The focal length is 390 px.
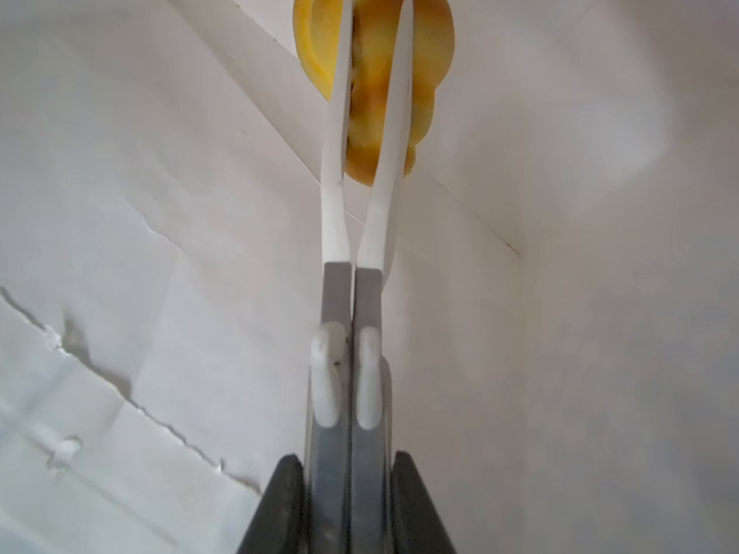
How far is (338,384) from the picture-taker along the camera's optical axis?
84 millimetres

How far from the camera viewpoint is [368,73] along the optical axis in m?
0.135

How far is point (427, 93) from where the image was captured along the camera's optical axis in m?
0.151

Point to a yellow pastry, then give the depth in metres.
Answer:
(432, 40), 0.147 metres

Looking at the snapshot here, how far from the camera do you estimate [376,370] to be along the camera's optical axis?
86mm

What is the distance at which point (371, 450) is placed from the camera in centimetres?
8.1

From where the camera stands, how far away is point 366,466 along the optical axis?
8.0cm

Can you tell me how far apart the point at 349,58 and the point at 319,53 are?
2.7 cm

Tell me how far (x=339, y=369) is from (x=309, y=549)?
1.24 inches

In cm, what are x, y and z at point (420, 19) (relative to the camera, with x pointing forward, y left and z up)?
(14.1, -1.8, 8.8)

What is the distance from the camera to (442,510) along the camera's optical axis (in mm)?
305

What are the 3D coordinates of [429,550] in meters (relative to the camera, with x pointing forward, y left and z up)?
(0.068, -0.010, -0.043)

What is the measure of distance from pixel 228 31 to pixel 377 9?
0.165 metres

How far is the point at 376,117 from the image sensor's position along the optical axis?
0.137 m
